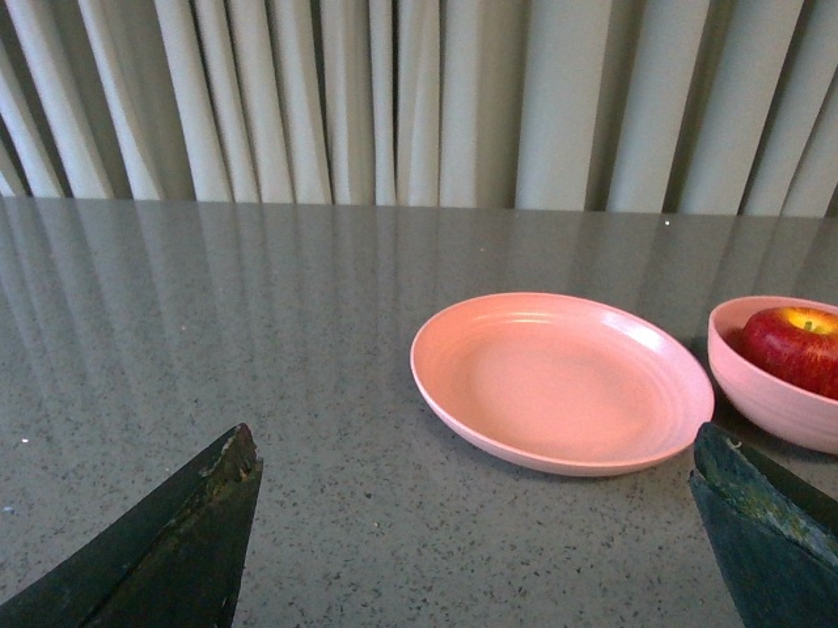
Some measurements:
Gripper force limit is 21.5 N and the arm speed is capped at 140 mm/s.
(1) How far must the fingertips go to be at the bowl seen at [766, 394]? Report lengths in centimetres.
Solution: 26.7
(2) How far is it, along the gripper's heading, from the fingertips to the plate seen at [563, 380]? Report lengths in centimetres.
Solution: 22.3
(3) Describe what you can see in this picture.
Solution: A pink plate sits on a speckled grey surface beside a pink bowl holding a red apple, with pale curtains behind and two dark gripper fingers in front.
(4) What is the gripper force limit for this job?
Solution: The gripper force limit is 21.5 N.
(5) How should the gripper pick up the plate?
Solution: Pinch it gently by the rim
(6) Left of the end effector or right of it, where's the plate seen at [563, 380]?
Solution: right
